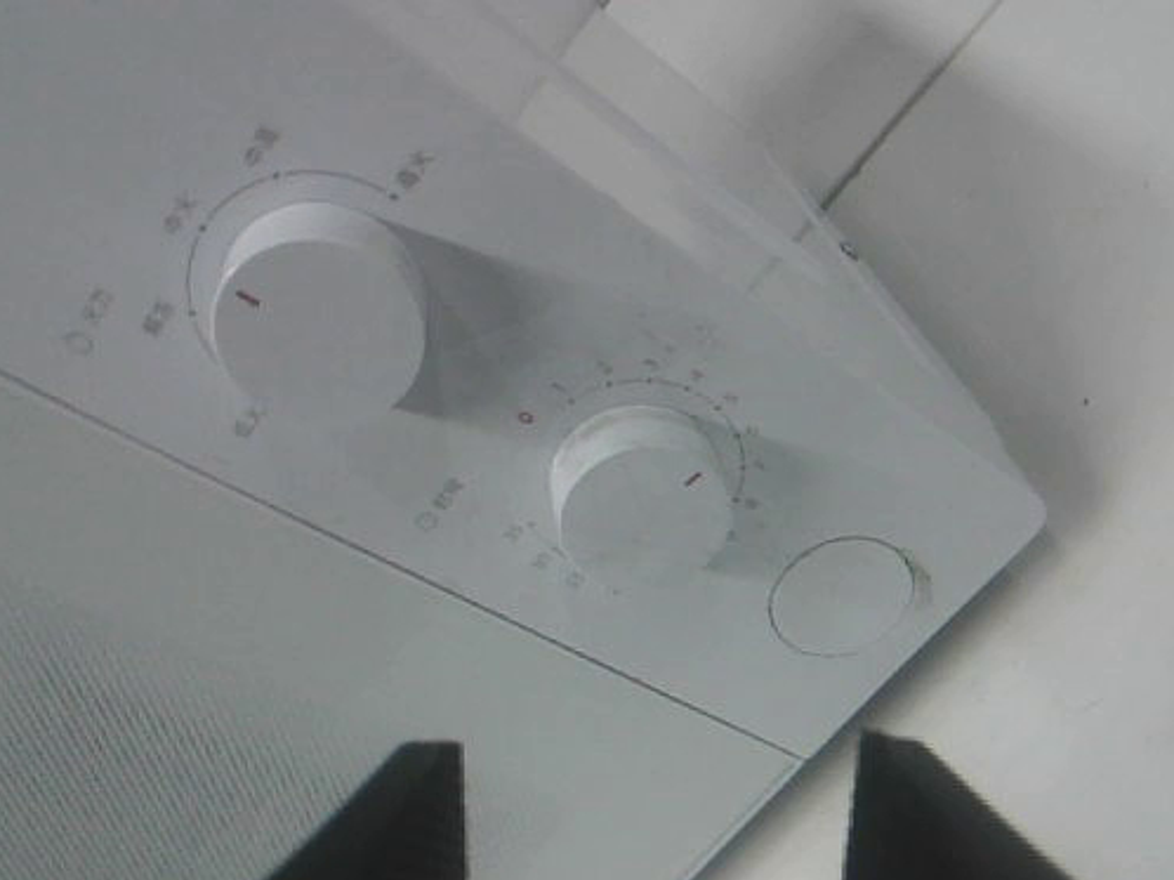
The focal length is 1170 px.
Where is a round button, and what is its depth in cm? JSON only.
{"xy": [842, 595], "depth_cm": 28.0}
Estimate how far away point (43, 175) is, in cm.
20.4
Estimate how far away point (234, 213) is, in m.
0.21
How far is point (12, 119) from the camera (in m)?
0.20
